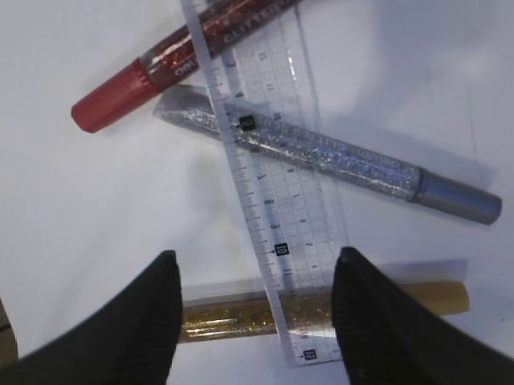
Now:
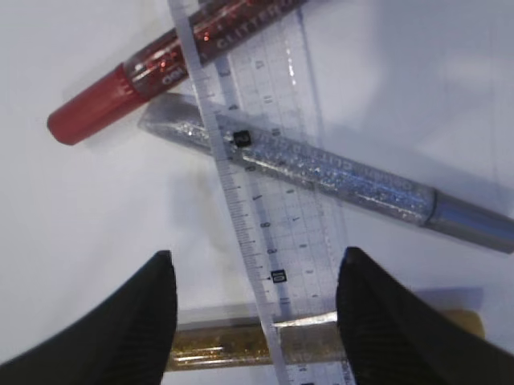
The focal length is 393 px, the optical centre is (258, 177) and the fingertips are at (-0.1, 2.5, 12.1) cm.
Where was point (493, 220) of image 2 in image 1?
[474, 196]
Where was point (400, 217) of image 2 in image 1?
[390, 193]
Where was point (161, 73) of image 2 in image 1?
[174, 65]
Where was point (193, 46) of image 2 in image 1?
[203, 41]
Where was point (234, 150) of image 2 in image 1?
[240, 134]
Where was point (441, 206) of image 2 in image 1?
[426, 182]
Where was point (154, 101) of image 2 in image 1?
[167, 92]
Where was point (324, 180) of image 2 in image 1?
[321, 160]
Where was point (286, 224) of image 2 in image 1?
[287, 201]
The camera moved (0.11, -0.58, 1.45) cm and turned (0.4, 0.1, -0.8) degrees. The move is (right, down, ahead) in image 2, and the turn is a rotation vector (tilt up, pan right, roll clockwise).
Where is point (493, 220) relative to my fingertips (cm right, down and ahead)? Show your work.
Same point in image 1: (474, 196)
Lens distortion: small
With the camera's turn undone = (474, 196) rotated by (-0.4, -0.1, 0.8) degrees = (473, 202)
Disparity in x = 473 - 493 = -20 px
Pixels from centre = 473 - 258 = 215 px
Depth = (focal length * move right - pixels from centre * move ahead) / disparity = (393 * 0.11 - 215 * 1.45) / (-20) = (43.23 - 311.75) / (-20) = -268.52 / (-20) = 13.4 cm
Right of the camera = (x - centre x) * depth / focal length = (493 - 258) * 13.4 / 393 = 8.0 cm
Down from the camera = (y - centre y) * depth / focal length = (220 - 177) * 13.4 / 393 = 1.5 cm
From the fingertips = (right, down, depth) - fingertips = (8.0, 1.5, 13.4) - (-0.1, 2.5, 12.1) = (8.1, -1.0, 1.3) cm
Between the fingers? no
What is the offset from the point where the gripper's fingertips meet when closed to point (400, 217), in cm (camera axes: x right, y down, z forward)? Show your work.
Same point in image 1: (390, 193)
Lens distortion: small
With the camera's turn undone = (390, 193) rotated by (-0.4, -0.1, 0.8) degrees = (389, 198)
Disparity in y = 198 - 217 = -19 px
Pixels from centre = 198 - 177 = 21 px
Depth = (focal length * move down - pixels from centre * move ahead) / disparity = (393 * (-0.58) - 21 * 1.45) / (-19) = (-227.94 - 30.45) / (-19) = -258.39 / (-19) = 13.6 cm
Right of the camera = (x - centre x) * depth / focal length = (400 - 258) * 13.6 / 393 = 4.9 cm
Down from the camera = (y - centre y) * depth / focal length = (217 - 177) * 13.6 / 393 = 1.4 cm
From the fingertips = (right, down, depth) - fingertips = (4.9, 1.4, 13.6) - (-0.1, 2.5, 12.1) = (5.0, -1.1, 1.5) cm
Between the fingers? no
